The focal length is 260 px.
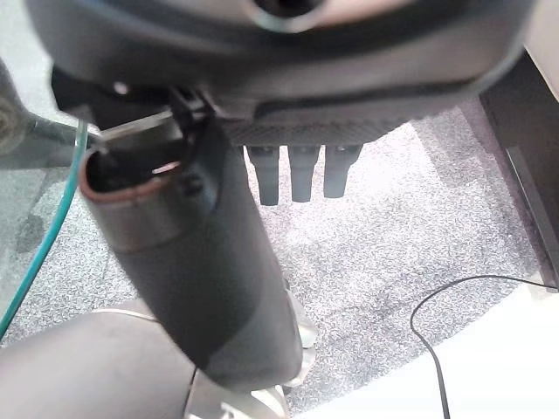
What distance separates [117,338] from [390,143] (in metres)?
0.665

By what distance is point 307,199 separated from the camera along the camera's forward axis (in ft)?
0.428

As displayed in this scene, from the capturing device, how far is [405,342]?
1.978ft

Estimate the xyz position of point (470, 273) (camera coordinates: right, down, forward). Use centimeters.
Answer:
(44.9, 13.0, 62.1)

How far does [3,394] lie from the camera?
9.9 cm

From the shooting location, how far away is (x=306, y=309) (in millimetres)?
602

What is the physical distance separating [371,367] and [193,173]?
67.6cm

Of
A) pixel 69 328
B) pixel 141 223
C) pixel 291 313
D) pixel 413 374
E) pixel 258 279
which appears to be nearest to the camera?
pixel 141 223

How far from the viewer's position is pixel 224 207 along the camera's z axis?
0.227 ft

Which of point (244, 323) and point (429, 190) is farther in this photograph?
point (429, 190)

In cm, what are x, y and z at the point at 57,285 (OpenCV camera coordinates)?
(-48.8, 14.9, 58.5)

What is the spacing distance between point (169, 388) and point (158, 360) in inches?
0.54

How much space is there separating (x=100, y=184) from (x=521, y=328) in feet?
2.843

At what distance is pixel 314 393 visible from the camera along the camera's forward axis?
0.586m

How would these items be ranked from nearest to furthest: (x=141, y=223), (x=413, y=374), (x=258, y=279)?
(x=141, y=223), (x=258, y=279), (x=413, y=374)

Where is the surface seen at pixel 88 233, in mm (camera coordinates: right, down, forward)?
(-428, 34, 599)

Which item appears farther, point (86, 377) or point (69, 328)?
point (69, 328)

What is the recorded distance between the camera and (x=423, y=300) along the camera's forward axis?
24.10 inches

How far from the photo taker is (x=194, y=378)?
0.393 feet

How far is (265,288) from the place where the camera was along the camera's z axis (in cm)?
8.9

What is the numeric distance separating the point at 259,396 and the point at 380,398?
60.7 cm

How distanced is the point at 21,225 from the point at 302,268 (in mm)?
642

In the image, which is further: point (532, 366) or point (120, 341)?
point (532, 366)
